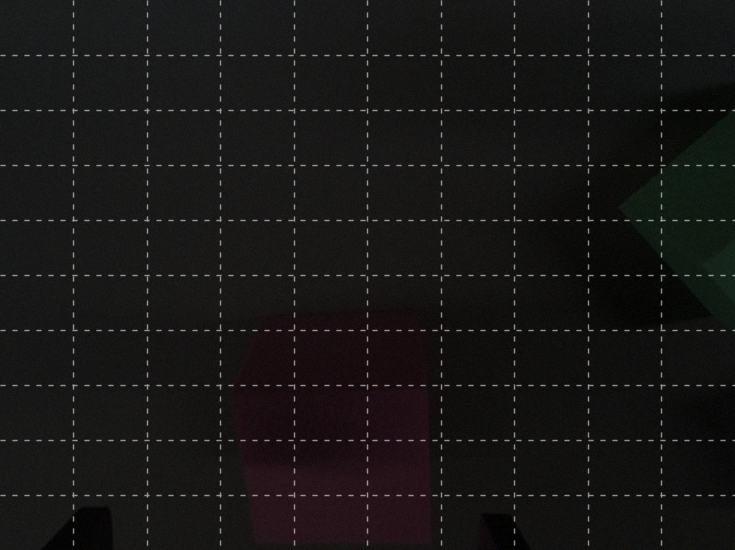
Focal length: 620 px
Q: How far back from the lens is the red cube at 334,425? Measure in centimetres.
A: 19 centimeters.
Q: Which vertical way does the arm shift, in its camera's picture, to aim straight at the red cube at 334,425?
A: Up.
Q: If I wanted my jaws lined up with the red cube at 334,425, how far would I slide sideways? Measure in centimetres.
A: 1 centimeter right.
